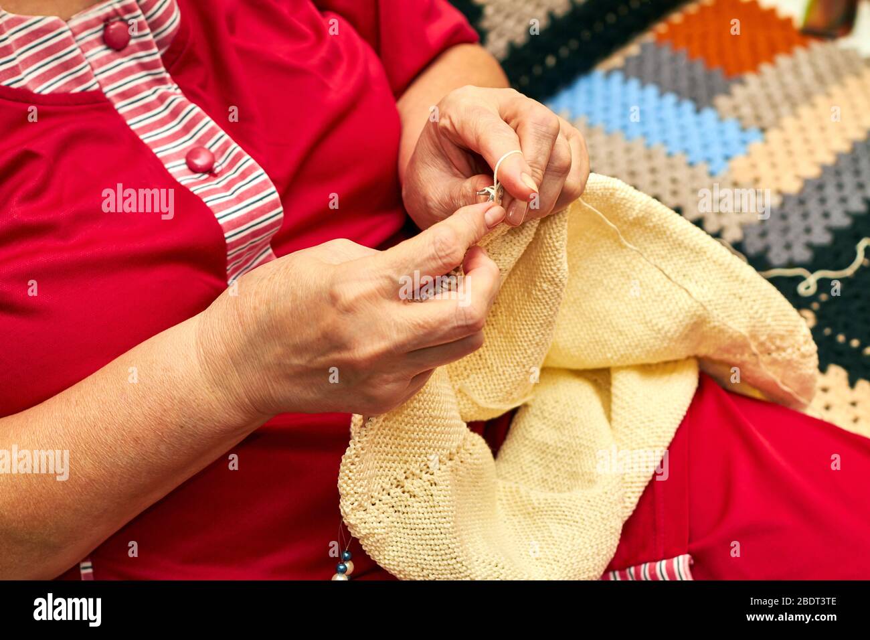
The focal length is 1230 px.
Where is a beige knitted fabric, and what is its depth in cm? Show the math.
Pixel: (568, 393)
Endpoints: (377, 561), (728, 254)
Apparent size = √((728 − 377)² + (561 − 254)²) = 466 px
Physical size ≈ 25.0 cm
Distance from the camera = focal length × physical size ÷ apparent size = 1230 × 25.0 ÷ 466 = 66.0 cm
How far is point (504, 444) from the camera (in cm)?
69.3
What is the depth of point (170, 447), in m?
0.56
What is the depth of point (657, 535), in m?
0.64
